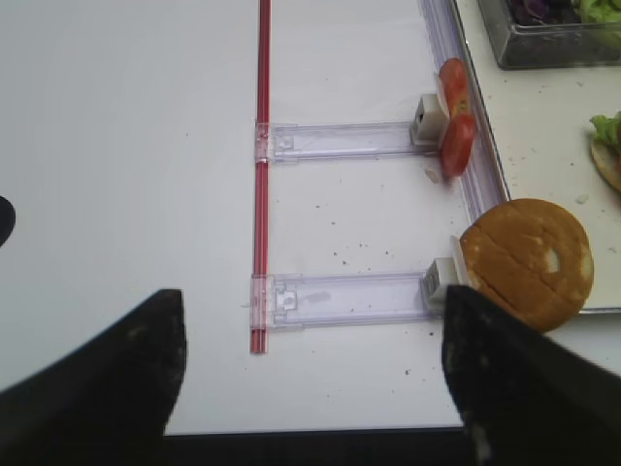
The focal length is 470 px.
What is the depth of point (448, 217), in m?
0.37
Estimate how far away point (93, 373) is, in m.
0.08
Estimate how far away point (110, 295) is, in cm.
34.3
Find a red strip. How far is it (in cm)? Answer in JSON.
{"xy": [259, 334], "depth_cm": 32.7}
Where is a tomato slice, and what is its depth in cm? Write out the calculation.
Location: (456, 149)
Edge pixels: (449, 175), (465, 114)
Size in pixels = √((465 - 449)² + (175 - 114)²) = 63 px
True size ≈ 4.6 cm
Distance from the camera = focal length · true size / size in pixels = 470 · 4.6 / 63 = 34.3 cm
